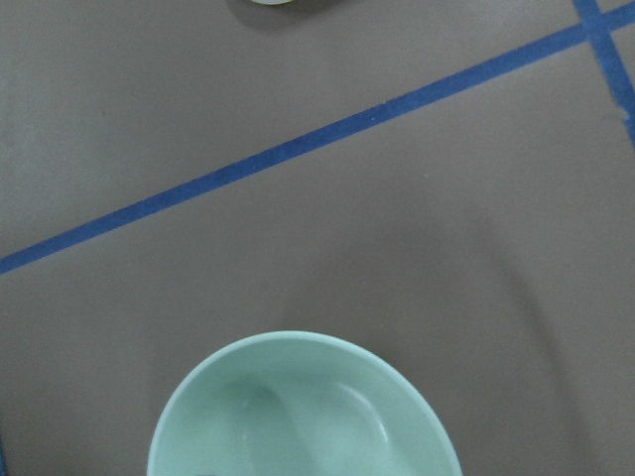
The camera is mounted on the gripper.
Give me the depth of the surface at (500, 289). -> Around 22.7 cm.
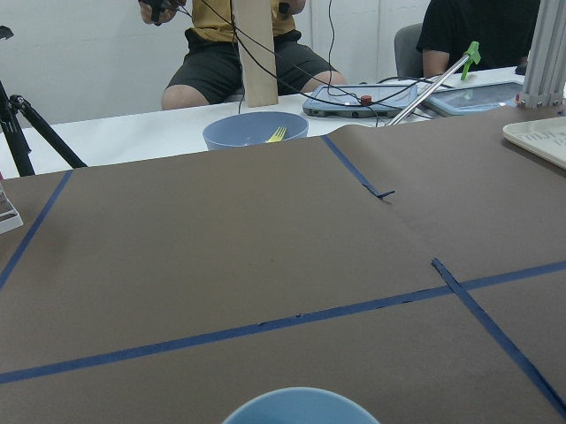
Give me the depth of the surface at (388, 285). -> Around 35.1 cm.
